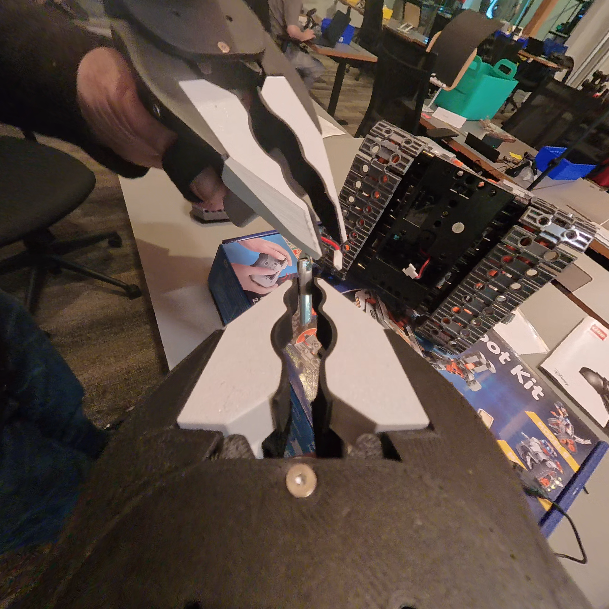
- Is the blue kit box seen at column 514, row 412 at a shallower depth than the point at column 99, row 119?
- No.
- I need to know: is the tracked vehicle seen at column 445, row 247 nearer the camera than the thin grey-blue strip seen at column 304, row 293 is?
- No.
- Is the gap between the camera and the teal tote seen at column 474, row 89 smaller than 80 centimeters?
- No.
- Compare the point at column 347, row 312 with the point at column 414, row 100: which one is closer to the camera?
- The point at column 347, row 312.
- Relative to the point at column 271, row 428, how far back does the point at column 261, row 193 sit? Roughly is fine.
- 5 centimeters.
